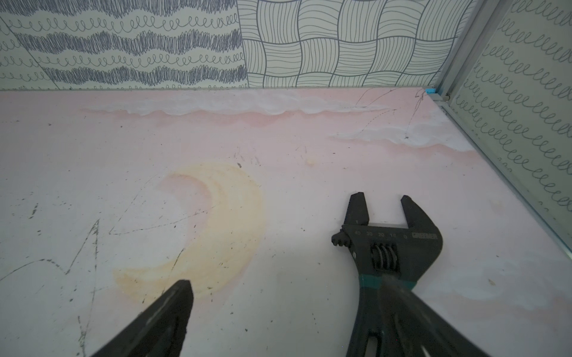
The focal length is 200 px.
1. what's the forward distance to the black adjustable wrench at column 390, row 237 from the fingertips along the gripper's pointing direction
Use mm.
approx. 71 millimeters
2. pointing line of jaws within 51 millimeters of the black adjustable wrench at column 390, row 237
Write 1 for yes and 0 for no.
0
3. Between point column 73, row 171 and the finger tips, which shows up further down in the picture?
the finger tips
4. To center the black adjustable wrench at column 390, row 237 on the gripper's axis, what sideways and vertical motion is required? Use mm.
right: 92 millimeters, then down: 35 millimeters
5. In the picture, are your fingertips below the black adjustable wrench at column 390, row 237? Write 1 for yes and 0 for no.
1
